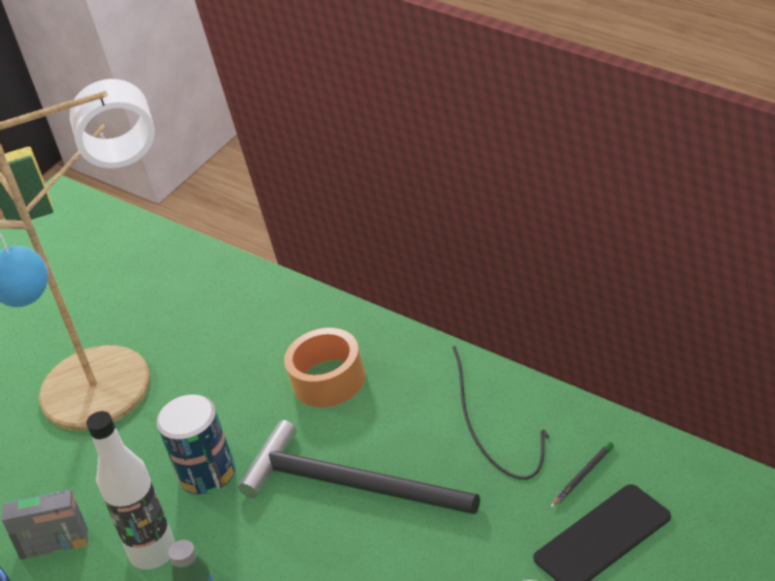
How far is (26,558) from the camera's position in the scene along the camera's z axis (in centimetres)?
281.7

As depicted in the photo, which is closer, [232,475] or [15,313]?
[232,475]

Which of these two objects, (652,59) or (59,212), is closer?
(59,212)

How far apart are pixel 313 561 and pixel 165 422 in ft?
0.833

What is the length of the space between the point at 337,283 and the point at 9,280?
3.700 ft

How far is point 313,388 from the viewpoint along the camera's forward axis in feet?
9.477

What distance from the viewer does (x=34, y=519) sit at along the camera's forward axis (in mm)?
2774

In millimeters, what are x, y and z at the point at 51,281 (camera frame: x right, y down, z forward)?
(-425, -12, 2884)

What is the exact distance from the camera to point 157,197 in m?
4.499

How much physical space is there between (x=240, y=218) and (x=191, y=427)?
1.685m

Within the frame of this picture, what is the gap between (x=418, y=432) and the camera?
111.89 inches

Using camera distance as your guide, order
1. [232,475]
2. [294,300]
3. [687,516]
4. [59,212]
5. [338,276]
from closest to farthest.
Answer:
[687,516] < [232,475] < [294,300] < [59,212] < [338,276]

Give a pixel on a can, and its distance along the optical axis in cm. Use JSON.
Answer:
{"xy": [196, 444], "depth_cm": 277.5}

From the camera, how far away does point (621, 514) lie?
2662 millimetres

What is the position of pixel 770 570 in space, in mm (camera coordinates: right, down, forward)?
(432, 316, 2566)

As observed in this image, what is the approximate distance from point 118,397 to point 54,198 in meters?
0.481

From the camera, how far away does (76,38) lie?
4.296 m

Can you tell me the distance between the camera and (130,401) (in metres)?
2.971
